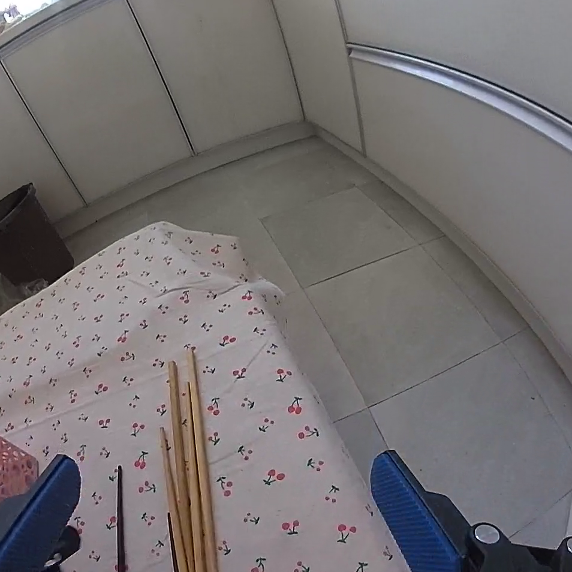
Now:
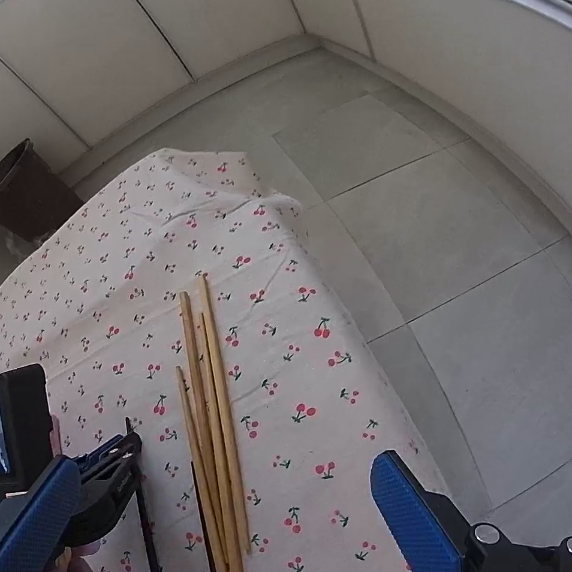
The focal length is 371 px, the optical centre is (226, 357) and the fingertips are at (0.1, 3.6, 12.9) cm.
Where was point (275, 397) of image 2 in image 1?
[249, 462]
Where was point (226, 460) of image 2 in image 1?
[201, 513]
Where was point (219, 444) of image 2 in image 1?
[195, 499]
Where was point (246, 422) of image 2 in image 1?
[221, 482]
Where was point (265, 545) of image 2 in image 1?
out of view
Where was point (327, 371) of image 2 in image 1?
[297, 443]
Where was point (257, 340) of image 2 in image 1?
[236, 411]
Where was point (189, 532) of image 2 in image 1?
out of view
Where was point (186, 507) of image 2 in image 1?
[159, 554]
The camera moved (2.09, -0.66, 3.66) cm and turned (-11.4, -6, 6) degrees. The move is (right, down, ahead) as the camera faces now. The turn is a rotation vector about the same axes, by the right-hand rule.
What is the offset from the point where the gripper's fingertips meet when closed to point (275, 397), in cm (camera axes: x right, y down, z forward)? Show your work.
In image 1: (249, 462)
Lens distortion: small
Corrected for the turn = (249, 462) rotated by (11.4, 6, -6) degrees = (294, 382)
Disparity in x = 294 - 275 = 19 px
Pixels from centre = 294 - 226 = 68 px
Depth = (focal length * move right - pixels from centre * move ahead) / disparity = (371 * 2.09 - 68 * 3.66) / 19 = (775.39 - 248.88) / 19 = 526.51 / 19 = 27.7 cm
Right of the camera = (x - centre x) * depth / focal length = (275 - 226) * 27.7 / 371 = 3.7 cm
Down from the camera = (y - centre y) * depth / focal length = (397 - 357) * 27.7 / 371 = 3.0 cm
From the fingertips = (right, down, depth) - fingertips = (3.7, 3.0, 27.7) - (0.1, 3.6, 12.9) = (3.6, -0.6, 14.8) cm
Between the fingers? no
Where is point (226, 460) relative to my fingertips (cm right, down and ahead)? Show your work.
In image 1: (201, 513)
Lens distortion: too large to triangulate
Estimated depth ≈ 26.8 cm
Right of the camera ≈ 0.0 cm
Down from the camera ≈ 7.7 cm
From the fingertips = (right, down, depth) - fingertips = (0.0, 7.7, 26.8) - (0.1, 3.6, 12.9) = (-0.1, 4.1, 13.9) cm
Between the fingers? no
